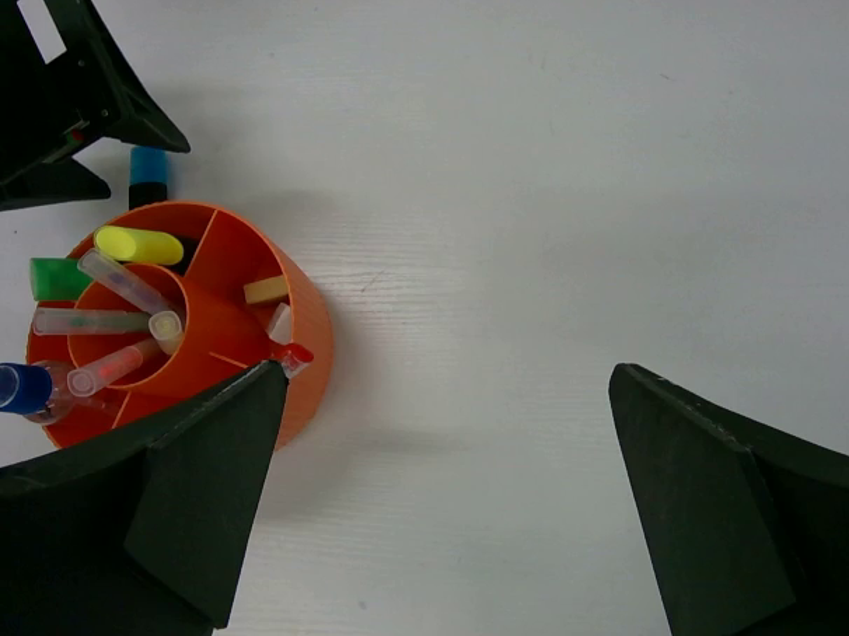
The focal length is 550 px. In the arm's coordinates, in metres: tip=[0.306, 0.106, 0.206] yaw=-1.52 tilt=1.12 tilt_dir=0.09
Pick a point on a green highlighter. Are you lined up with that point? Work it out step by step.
Green highlighter: pixel (58, 279)
Going straight down, the gripper lands at: (478, 416)
Error right in the image ≈ -0.214 m
Error up in the image ≈ 0.065 m
Image right, in the arm's axes = (cos(yaw), sin(yaw)) = (cos(-1.52), sin(-1.52)) = (0.051, -0.999)
Image up, in the arm's axes = (-sin(yaw), cos(yaw)) = (0.999, 0.051)
Move = error right × image right + error up × image up = -0.214 × (0.051, -0.999) + 0.065 × (0.999, 0.051) = (0.054, 0.217) m
New position = tip + move = (0.306, 0.106) + (0.054, 0.217) = (0.360, 0.323) m
Length of the move = √(0.054² + 0.217²) = 0.224 m
Lined up (within 0.02 m)? 0.224 ≥ 0.02, so no
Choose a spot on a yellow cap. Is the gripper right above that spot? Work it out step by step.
Yellow cap: pixel (129, 244)
Going straight down, the gripper lands at: (478, 416)
Error right in the image ≈ -0.158 m
Error up in the image ≈ 0.074 m
Image right, in the arm's axes = (cos(yaw), sin(yaw)) = (cos(-1.52), sin(-1.52)) = (0.051, -0.999)
Image up, in the arm's axes = (-sin(yaw), cos(yaw)) = (0.999, 0.051)
Move = error right × image right + error up × image up = -0.158 × (0.051, -0.999) + 0.074 × (0.999, 0.051) = (0.066, 0.162) m
New position = tip + move = (0.306, 0.106) + (0.066, 0.162) = (0.372, 0.268) m
Length of the move = √(0.066² + 0.162²) = 0.175 m
Lined up (within 0.02 m)? 0.175 ≥ 0.02, so no
